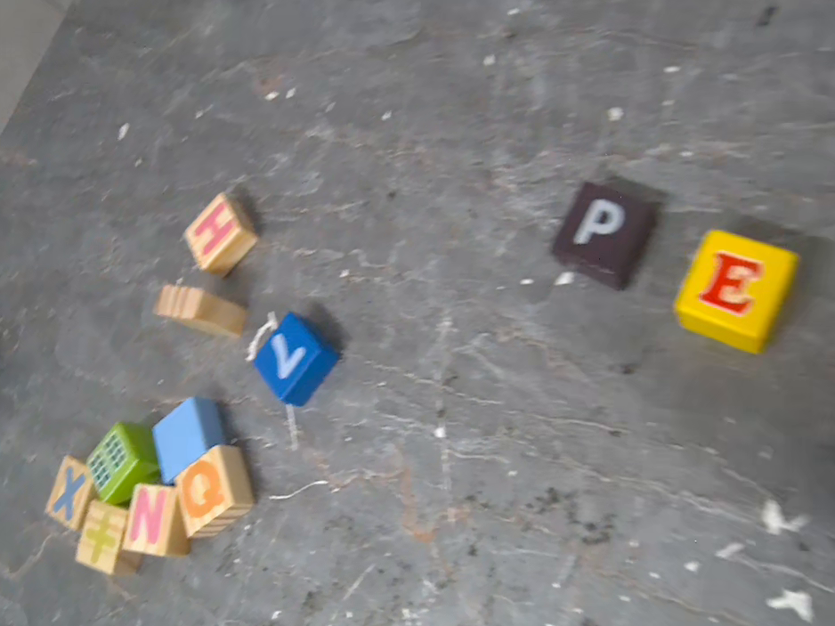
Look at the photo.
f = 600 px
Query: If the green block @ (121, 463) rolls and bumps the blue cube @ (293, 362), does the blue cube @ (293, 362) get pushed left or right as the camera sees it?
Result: right
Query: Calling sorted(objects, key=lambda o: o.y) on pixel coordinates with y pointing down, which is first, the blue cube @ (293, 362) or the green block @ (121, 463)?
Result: the blue cube
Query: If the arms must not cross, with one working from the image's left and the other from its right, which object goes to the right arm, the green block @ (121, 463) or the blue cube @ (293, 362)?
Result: the blue cube
